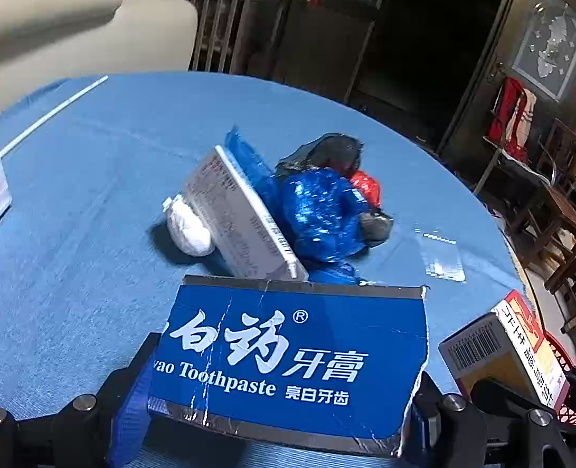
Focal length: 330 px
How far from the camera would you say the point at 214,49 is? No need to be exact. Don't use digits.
One hundred seventy-six centimetres.

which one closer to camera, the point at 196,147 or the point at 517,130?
The point at 196,147.

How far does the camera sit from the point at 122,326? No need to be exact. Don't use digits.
Eighteen centimetres.

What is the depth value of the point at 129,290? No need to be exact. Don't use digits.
Twenty-one centimetres.

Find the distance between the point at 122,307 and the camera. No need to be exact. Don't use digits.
Nineteen centimetres.

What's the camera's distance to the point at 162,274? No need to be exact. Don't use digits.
Twenty-two centimetres.

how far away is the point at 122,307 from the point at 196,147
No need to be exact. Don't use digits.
Twenty-four centimetres.

